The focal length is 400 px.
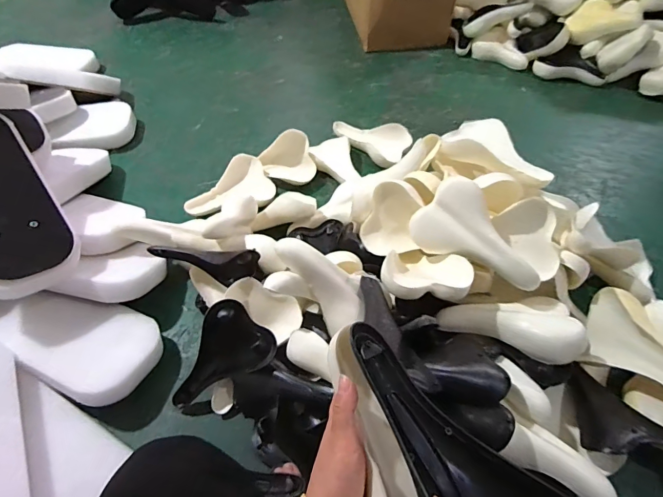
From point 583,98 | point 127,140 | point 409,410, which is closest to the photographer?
point 409,410

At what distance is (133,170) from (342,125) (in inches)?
26.74

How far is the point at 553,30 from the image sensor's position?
1552 mm

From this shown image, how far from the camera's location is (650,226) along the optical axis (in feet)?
3.739

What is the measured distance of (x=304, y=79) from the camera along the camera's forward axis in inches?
61.36

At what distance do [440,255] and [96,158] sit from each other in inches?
40.45

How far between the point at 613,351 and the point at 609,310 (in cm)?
7.9

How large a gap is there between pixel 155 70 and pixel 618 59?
1773 mm

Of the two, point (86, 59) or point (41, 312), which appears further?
point (86, 59)

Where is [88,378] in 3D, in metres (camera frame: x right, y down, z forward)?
(-0.461, 0.247, 0.744)

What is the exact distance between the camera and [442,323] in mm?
803

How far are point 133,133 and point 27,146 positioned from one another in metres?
0.460

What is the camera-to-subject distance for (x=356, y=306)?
710mm

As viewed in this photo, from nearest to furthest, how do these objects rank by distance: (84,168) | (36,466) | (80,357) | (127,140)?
(36,466), (80,357), (84,168), (127,140)

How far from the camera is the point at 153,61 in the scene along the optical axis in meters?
1.643

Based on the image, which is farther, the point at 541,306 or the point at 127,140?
the point at 127,140

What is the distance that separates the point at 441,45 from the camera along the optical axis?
1727 mm

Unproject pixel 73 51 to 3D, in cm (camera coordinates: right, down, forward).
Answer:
(-100.8, -76.8, 152.7)

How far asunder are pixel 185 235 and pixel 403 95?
3.368ft

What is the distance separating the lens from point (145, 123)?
136.1 cm

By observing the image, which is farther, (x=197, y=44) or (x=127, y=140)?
(x=197, y=44)

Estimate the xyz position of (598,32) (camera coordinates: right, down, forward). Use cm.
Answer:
(99.2, -80.5, 152.5)

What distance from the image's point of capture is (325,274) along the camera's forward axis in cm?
71.4
